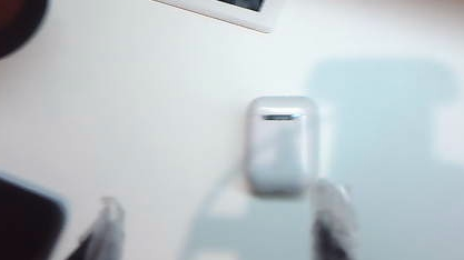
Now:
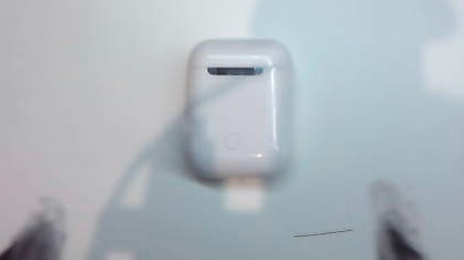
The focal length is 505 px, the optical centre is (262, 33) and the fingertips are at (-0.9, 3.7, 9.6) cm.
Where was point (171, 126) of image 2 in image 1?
[235, 157]
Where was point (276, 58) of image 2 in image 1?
[307, 109]
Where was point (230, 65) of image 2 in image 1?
[276, 113]
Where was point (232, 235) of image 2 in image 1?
[278, 235]
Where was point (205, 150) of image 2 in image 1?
[258, 174]
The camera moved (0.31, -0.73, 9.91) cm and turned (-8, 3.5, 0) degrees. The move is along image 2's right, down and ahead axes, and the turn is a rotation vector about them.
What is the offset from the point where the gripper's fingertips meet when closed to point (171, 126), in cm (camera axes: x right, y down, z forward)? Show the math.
Same point in image 1: (235, 157)
Lens distortion: small
Without the rotation = (235, 157) rotated by (8, -3.5, 0) degrees = (205, 85)
Parallax in y = 85 − 126 = -41 px
Pixels from centre = 85 − 33 = 52 px
Depth = (focal length × move down − pixels from centre × move ahead) / parallax = (505 × (-0.73) − 52 × 9.91) / (-41) = (-368.65 − 515.32) / (-41) = -883.97 / (-41) = 21.6 cm
Right of the camera = (x − centre x) × depth / focal length = (171 − 262) × 21.6 / 505 = -3.9 cm
Down from the camera = (y − centre y) × depth / focal length = (126 − 33) × 21.6 / 505 = 4.0 cm
Offset = (right, down, depth) − fingertips = (-3.9, 4.0, 21.6) − (-0.9, 3.7, 9.6) = (-3.0, 0.3, 12.0) cm
Between the fingers? no
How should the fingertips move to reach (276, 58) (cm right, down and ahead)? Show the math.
Same point in image 1: (307, 109)
Lens distortion: small
Without the rotation = (307, 109) rotated by (8, -3.5, 0) degrees = (276, 38)
Parallax in y = 38 − 58 = -20 px
Pixels from centre = 38 − 33 = 5 px
Depth = (focal length × move down − pixels from centre × move ahead) / parallax = (505 × (-0.73) − 5 × 9.91) / (-20) = (-368.65 − 49.55) / (-20) = -418.2 / (-20) = 20.9 cm
Right of the camera = (x − centre x) × depth / focal length = (276 − 262) × 20.9 / 505 = 0.6 cm
Down from the camera = (y − centre y) × depth / focal length = (58 − 33) × 20.9 / 505 = 1.0 cm
Offset = (right, down, depth) − fingertips = (0.6, 1.0, 20.9) − (-0.9, 3.7, 9.6) = (1.5, -2.7, 11.3) cm
Between the fingers? no
